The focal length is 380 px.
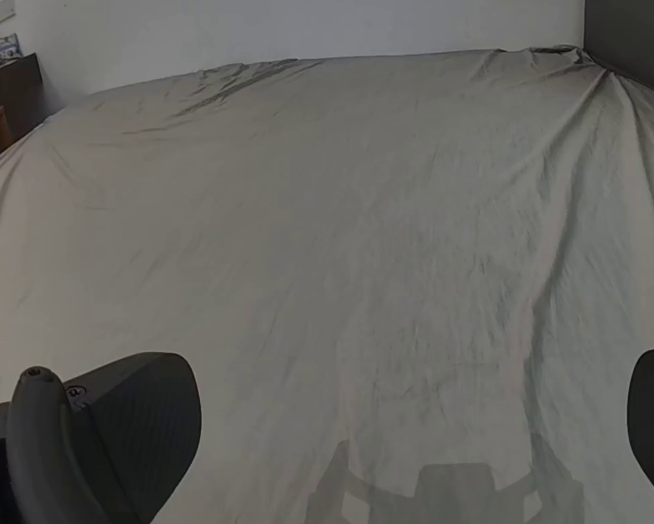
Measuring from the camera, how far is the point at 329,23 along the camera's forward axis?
1094mm

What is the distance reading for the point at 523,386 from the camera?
0.874ft

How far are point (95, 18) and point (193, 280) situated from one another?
139.7cm

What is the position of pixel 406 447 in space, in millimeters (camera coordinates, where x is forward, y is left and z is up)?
(257, -49, -135)

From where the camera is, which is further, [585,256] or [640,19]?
[640,19]

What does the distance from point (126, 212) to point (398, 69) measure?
0.809 meters

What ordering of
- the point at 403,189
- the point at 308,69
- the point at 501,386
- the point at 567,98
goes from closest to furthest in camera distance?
the point at 501,386 → the point at 403,189 → the point at 567,98 → the point at 308,69

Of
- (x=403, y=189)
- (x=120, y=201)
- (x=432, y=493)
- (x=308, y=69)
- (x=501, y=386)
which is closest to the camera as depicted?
(x=432, y=493)

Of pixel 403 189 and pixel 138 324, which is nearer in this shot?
pixel 138 324

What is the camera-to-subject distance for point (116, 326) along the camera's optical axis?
38.8 cm

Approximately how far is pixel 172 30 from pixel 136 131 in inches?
23.25

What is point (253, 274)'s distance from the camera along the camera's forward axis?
1.383ft

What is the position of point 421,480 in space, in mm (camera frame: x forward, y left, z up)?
(236, -54, -152)

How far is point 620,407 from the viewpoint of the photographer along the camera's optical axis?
8.84 inches

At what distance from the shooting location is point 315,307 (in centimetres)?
37.3

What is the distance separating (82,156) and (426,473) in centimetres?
92.7

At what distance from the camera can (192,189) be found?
59.1 centimetres

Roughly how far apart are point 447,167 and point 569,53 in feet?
3.083

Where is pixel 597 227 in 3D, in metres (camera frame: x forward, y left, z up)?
(0.369, -0.310, 0.027)

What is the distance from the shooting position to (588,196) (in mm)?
411

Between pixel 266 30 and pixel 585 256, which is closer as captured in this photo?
pixel 585 256

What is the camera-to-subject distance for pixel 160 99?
41.01 inches

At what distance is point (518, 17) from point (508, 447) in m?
1.295
